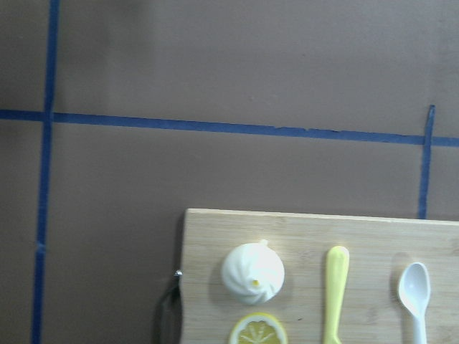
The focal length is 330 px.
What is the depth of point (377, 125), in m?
0.315
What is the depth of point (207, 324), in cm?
28.8
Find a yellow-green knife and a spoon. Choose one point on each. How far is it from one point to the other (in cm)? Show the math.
Yellow-green knife: pixel (337, 268), depth ≈ 29.8 cm
Spoon: pixel (414, 283), depth ≈ 30.0 cm
Gap in the image plane ≈ 7.2 cm
Depth gap = 30.0 - 29.8 = 0.2 cm
Total distance = √(gap in the image plane² + depth gap²) = √(7.2² + 0.2²) = 7.2 cm
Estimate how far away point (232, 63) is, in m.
0.312
